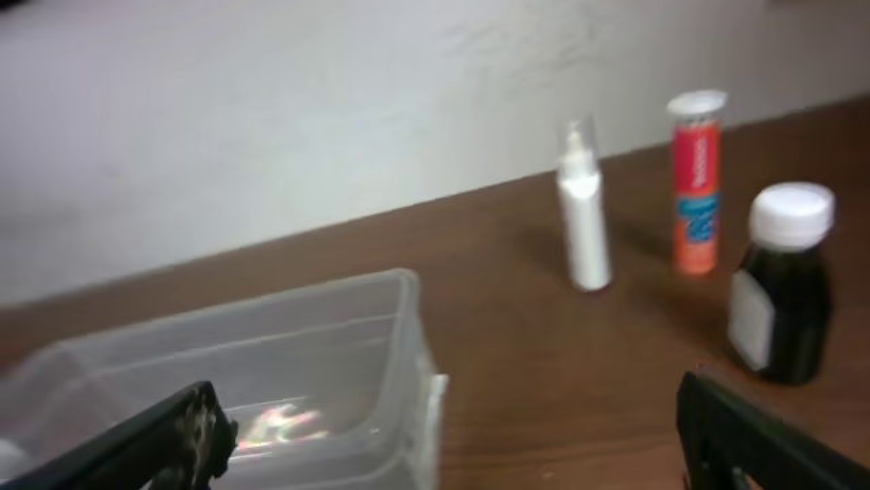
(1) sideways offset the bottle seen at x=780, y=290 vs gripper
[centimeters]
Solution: Right: 18.2 cm.
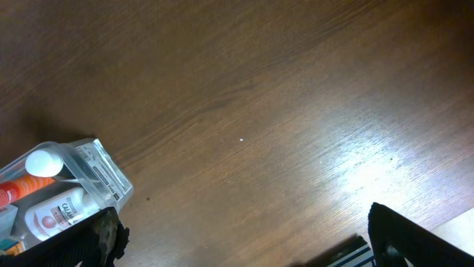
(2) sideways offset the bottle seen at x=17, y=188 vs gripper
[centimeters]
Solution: Left: 27.7 cm.
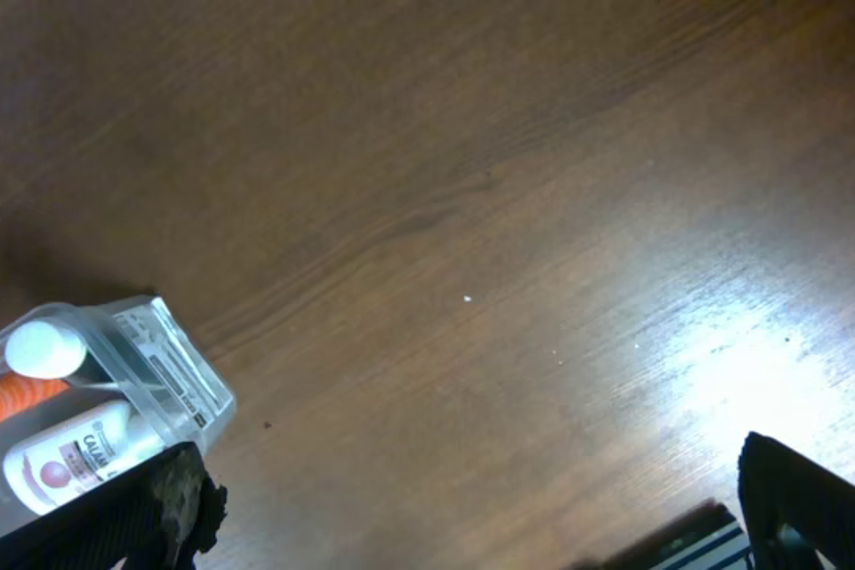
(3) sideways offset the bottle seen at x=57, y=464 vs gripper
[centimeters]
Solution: Left: 28.1 cm.
